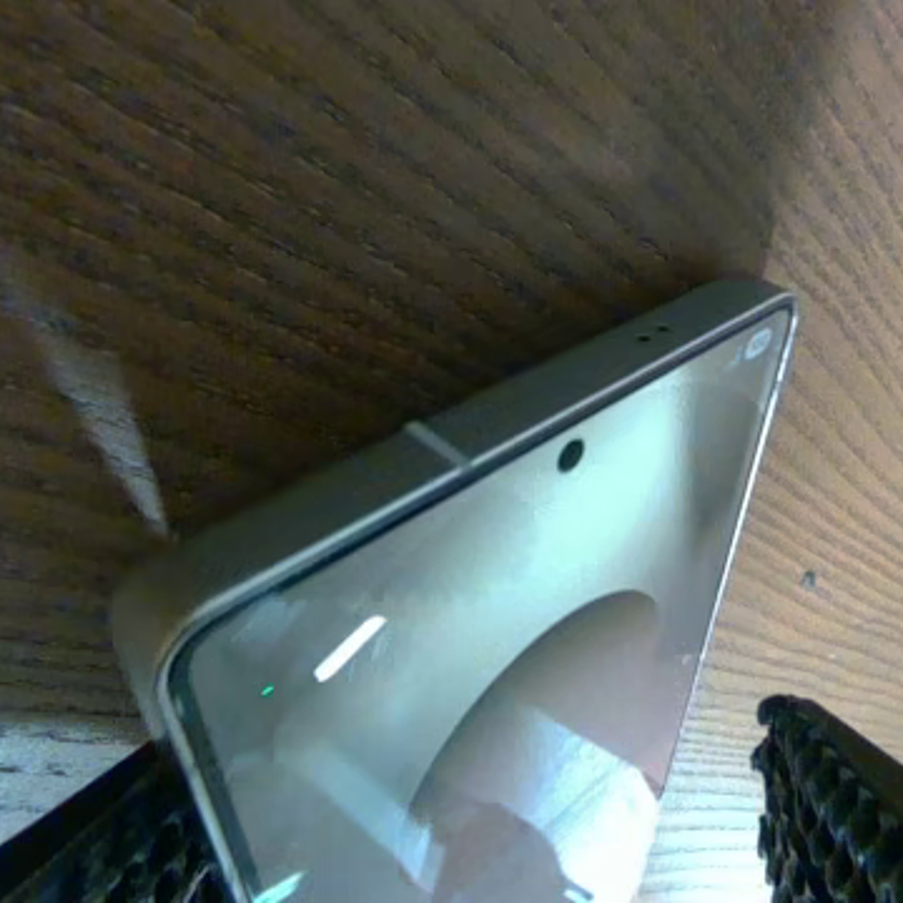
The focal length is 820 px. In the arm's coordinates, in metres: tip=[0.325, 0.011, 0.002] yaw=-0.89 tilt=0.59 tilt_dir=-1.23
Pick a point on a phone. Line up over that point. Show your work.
Phone: pixel (492, 578)
Spot straight below the gripper: (490, 708)
Error right in the image ~ 0.001 m
Error up in the image ~ 0.022 m
Image right, in the arm's axes = (cos(yaw), sin(yaw)) = (cos(-0.89), sin(-0.89)) = (0.629, -0.777)
Image up, in the arm's axes = (-sin(yaw), cos(yaw)) = (0.777, 0.629)
Move = error right * image right + error up * image up = 0.001 * (0.629, -0.777) + 0.022 * (0.777, 0.629) = (0.018, 0.013) m
Goal = tip + move = (0.325, 0.011) + (0.018, 0.013) = (0.343, 0.024) m
Distance to move = sqrt(0.018**2 + 0.013**2) = 0.022 m
Lined up before moving (within 0.02 m)? 0.022 >= 0.02, so no
